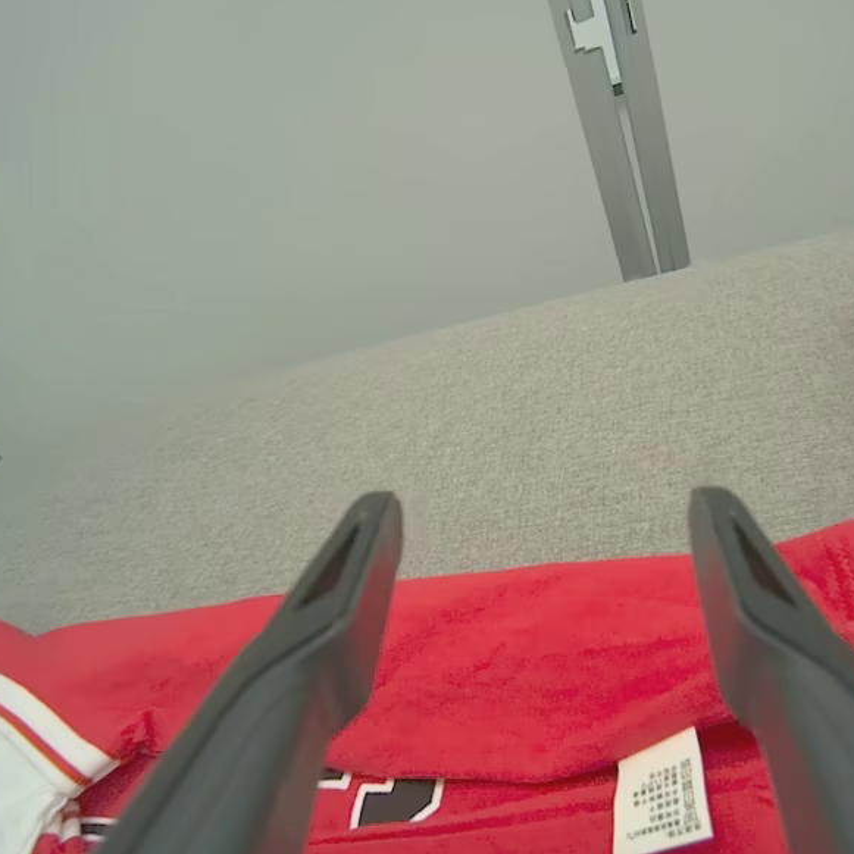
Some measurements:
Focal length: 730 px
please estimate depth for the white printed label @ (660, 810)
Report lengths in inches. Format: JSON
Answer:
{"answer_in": 7}
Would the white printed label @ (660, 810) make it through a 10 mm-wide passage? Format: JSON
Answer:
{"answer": false}
